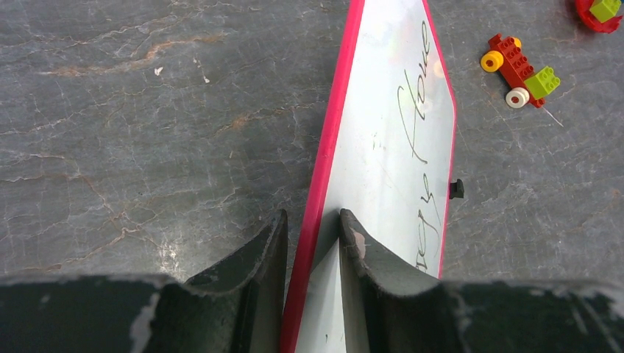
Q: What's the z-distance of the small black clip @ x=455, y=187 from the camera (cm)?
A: It's about 37.9 cm away.
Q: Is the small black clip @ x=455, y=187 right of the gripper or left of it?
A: Right.
